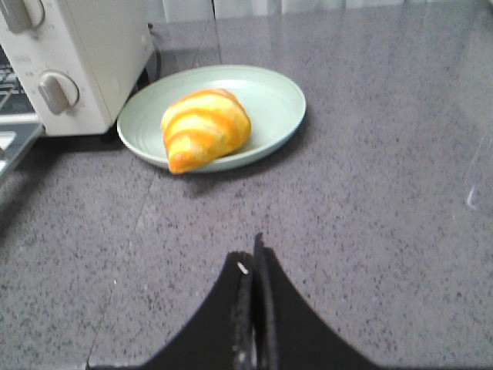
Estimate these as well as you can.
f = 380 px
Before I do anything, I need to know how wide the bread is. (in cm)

approximately 7.7cm

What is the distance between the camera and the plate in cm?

approximately 43.0cm

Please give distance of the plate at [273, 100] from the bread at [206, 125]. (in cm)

approximately 13.8cm

